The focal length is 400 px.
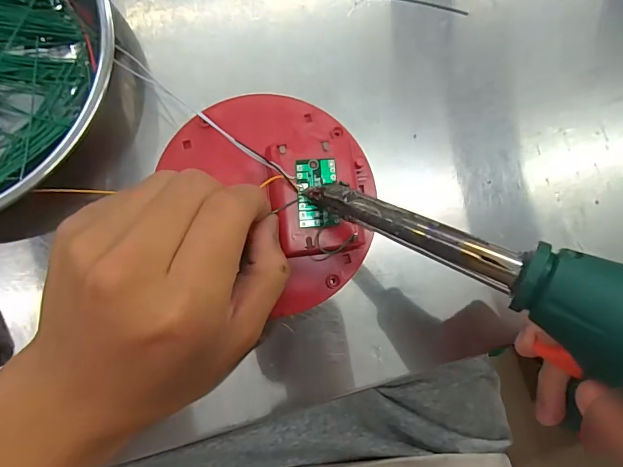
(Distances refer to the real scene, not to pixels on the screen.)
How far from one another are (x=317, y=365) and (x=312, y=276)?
13.4 cm

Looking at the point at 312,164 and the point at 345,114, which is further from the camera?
the point at 345,114

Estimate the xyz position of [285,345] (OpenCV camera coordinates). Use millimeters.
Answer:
(-21, 90, 323)

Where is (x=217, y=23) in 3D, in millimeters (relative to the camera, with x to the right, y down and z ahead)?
(-56, -125, 238)

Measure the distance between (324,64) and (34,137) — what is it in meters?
0.165

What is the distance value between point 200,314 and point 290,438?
21.1 cm

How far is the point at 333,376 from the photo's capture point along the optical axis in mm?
325

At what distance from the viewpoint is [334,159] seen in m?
0.213

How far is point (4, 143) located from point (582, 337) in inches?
10.81

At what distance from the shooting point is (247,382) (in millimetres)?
309

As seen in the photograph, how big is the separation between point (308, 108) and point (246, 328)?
13.0cm

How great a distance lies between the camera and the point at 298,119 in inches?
9.10

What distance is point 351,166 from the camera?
8.60 inches

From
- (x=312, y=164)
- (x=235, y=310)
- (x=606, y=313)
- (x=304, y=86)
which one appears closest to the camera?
(x=606, y=313)

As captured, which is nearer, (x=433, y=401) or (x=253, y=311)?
(x=253, y=311)

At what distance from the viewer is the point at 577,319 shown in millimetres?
129

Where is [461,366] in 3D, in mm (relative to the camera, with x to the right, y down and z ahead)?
(129, 114, 345)

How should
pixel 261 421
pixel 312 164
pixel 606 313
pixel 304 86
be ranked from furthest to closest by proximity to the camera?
pixel 261 421
pixel 304 86
pixel 312 164
pixel 606 313

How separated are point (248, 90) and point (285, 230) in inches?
3.44

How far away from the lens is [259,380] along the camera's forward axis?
0.311 metres

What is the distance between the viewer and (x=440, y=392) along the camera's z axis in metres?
0.339

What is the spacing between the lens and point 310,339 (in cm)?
33.0

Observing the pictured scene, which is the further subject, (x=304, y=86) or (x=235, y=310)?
(x=304, y=86)
